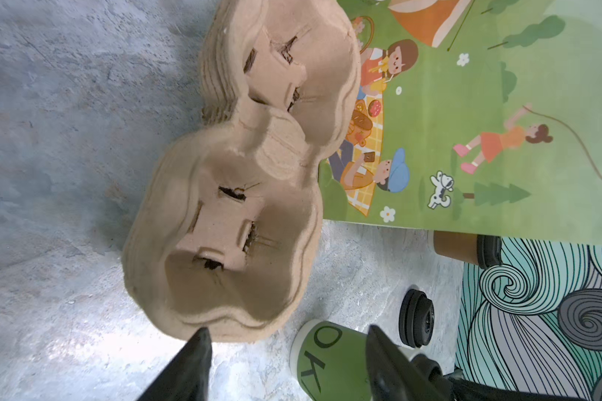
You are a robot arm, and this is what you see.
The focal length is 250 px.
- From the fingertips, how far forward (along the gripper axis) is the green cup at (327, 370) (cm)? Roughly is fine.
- It's 7 centimetres.
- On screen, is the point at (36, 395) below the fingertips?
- Yes.
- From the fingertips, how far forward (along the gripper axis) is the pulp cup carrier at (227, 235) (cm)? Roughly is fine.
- It's 8 centimetres.
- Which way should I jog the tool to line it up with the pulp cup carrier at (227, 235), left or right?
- Going by the photo, left.
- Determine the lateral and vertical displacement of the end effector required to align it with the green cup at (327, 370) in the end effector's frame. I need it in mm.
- It's 35 millimetres to the right and 139 millimetres down.
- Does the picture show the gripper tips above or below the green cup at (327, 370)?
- In the picture, the gripper tips are above the green cup at (327, 370).
